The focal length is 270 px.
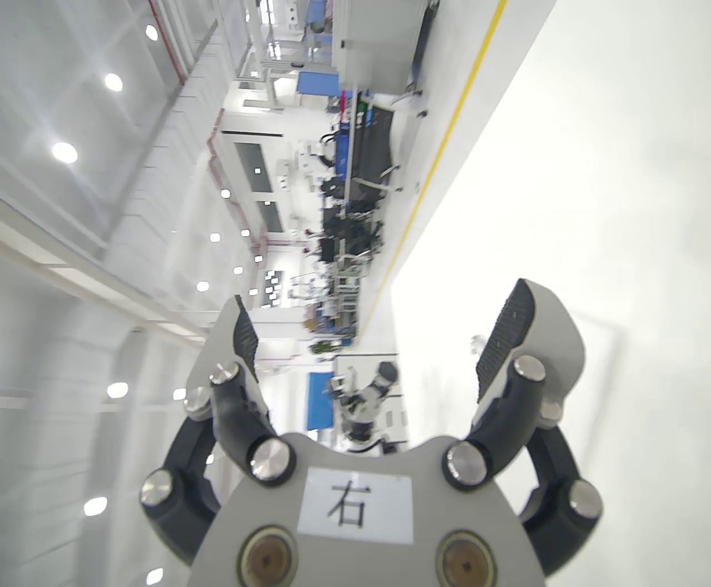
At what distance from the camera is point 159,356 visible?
3744 millimetres

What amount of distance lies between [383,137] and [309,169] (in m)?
1.76

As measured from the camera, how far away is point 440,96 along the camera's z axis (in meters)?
2.37

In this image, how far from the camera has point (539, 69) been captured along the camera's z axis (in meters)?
0.28

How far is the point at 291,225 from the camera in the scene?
6643 millimetres

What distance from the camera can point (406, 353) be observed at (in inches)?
32.30

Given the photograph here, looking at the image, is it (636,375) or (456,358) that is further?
(456,358)

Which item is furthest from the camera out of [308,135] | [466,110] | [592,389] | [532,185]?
[308,135]

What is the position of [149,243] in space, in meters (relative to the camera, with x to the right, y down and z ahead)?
(-2.905, -0.543, 3.393)

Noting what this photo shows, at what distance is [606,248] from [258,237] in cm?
690.0

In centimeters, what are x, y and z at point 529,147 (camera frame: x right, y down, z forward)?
(18.6, -15.5, 29.9)

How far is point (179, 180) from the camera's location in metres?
3.83

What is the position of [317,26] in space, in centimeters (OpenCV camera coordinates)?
(-50.3, -263.9, 258.3)

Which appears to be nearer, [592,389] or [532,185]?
[592,389]

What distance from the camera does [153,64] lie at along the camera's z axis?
3.34 m

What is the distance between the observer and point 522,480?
0.33 metres

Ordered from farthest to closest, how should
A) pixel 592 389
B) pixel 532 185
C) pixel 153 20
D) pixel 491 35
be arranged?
1. pixel 153 20
2. pixel 491 35
3. pixel 532 185
4. pixel 592 389

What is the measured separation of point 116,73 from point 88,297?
265.5cm

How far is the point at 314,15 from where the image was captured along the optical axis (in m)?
2.55

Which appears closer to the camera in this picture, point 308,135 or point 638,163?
point 638,163

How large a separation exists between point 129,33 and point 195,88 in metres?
1.08

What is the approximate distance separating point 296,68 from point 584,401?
3.75 metres

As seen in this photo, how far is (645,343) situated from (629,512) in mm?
141
